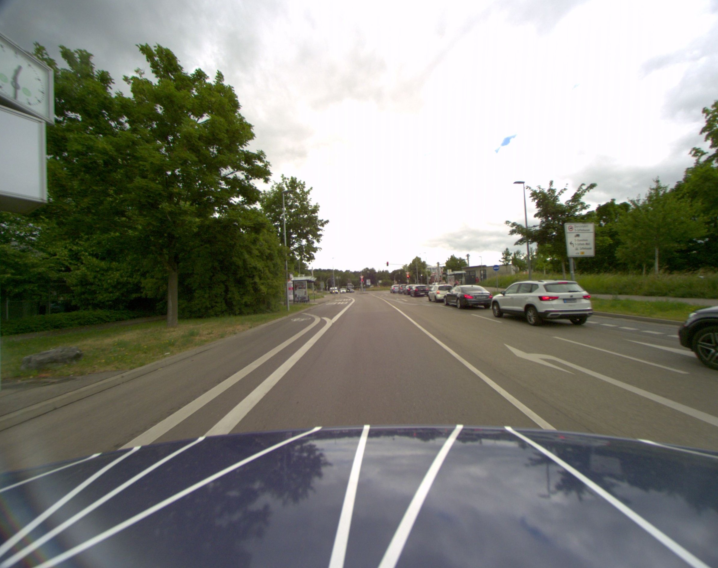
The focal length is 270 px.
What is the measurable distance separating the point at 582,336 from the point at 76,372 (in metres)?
12.4

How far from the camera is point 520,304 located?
10026 millimetres

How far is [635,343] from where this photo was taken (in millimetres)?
7016

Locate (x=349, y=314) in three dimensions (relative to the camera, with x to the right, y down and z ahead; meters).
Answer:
(-0.51, 1.82, 16.27)

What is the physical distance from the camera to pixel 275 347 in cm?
805

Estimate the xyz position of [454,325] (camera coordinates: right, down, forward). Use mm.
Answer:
(3945, 1700, 11165)

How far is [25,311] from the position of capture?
18701mm

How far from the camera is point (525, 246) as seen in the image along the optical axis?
1778cm

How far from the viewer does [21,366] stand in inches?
244

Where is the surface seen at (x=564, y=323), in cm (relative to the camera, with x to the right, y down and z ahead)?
(666, 128, 866)

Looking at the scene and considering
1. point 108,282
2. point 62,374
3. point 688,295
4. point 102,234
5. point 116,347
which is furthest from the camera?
point 108,282

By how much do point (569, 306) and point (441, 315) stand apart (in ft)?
21.5

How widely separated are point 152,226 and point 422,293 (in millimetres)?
27368

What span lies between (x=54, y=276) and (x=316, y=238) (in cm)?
1605

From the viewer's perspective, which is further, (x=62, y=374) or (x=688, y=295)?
(x=688, y=295)

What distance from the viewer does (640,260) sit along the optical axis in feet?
64.9

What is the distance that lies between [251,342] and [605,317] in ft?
44.6

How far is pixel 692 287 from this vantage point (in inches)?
544

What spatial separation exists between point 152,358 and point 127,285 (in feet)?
48.6

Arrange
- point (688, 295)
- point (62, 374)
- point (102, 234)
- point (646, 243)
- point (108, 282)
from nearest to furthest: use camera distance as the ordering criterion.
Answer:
point (62, 374) → point (102, 234) → point (688, 295) → point (108, 282) → point (646, 243)

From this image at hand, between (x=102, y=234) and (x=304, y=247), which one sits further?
(x=304, y=247)

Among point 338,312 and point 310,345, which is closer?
point 310,345

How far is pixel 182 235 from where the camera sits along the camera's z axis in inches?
399
